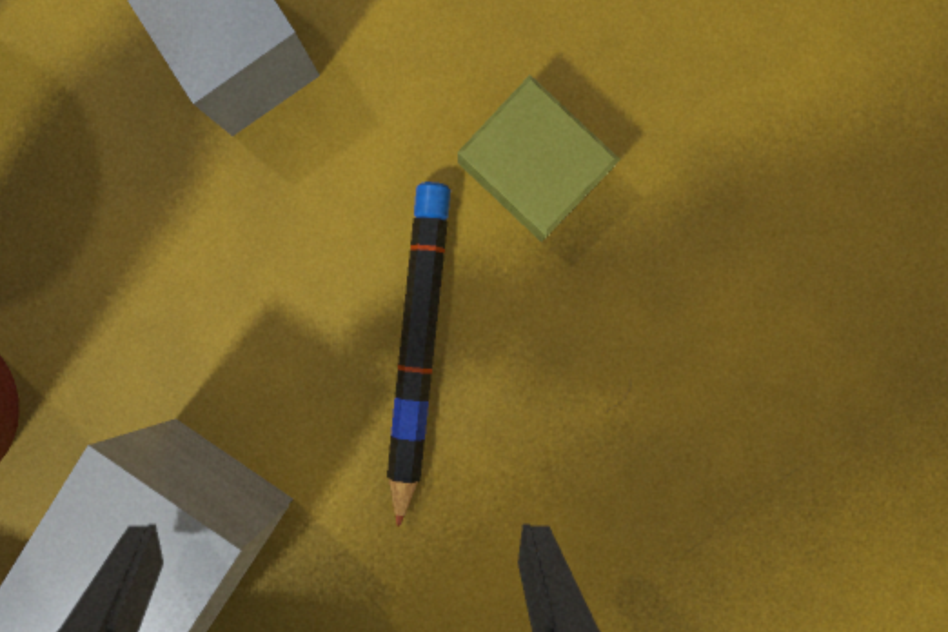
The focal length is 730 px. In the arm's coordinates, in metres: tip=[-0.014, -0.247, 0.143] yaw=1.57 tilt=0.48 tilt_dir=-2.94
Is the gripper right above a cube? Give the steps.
Cube: pixel (224, 35)
Spot straight below the gripper: (373, 487)
Error right in the image ≈ -0.032 m
Error up in the image ≈ 0.116 m
Image right, in the arm's axes = (cos(yaw), sin(yaw)) = (cos(1.57), sin(1.57)) = (0.001, 1.000)
Image up, in the arm's axes = (-sin(yaw), cos(yaw)) = (-1.000, 0.001)
Move = error right × image right + error up × image up = -0.032 × (0.001, 1.000) + 0.116 × (-1.000, 0.001) = (-0.116, -0.032) m
Target = tip + move = (-0.014, -0.247) + (-0.116, -0.032) = (-0.130, -0.279) m
Distance to move = √((-0.116)² + (-0.032)²) = 0.120 m
Lined up (within 0.02 m)? 0.120 ≥ 0.02, so no
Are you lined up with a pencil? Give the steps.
Pencil: pixel (416, 342)
Spot straight below the gripper: (373, 487)
Error right in the image ≈ 0.013 m
Error up in the image ≈ 0.041 m
Image right, in the arm's axes = (cos(yaw), sin(yaw)) = (cos(1.57), sin(1.57)) = (0.001, 1.000)
Image up, in the arm's axes = (-sin(yaw), cos(yaw)) = (-1.000, 0.001)
Move = error right × image right + error up × image up = 0.013 × (0.001, 1.000) + 0.041 × (-1.000, 0.001) = (-0.041, 0.013) m
Target = tip + move = (-0.014, -0.247) + (-0.041, 0.013) = (-0.055, -0.234) m
Distance to move = √((-0.041)² + 0.013²) = 0.043 m
Lined up (within 0.02 m)? 0.043 ≥ 0.02, so no
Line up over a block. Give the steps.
Block: pixel (193, 534)
Spot straight below the gripper: (373, 487)
Error right in the image ≈ -0.034 m
Error up in the image ≈ -0.001 m
Image right, in the arm's axes = (cos(yaw), sin(yaw)) = (cos(1.57), sin(1.57)) = (0.001, 1.000)
Image up, in the arm's axes = (-sin(yaw), cos(yaw)) = (-1.000, 0.001)
Move = error right × image right + error up × image up = -0.034 × (0.001, 1.000) + (-0.001) × (-1.000, 0.001) = (0.001, -0.034) m
Target = tip + move = (-0.014, -0.247) + (0.001, -0.034) = (-0.013, -0.281) m
Distance to move = √(0.001² + (-0.034)²) = 0.034 m
Lined up before the move (within 0.02 m)? 0.034 ≥ 0.02, so no
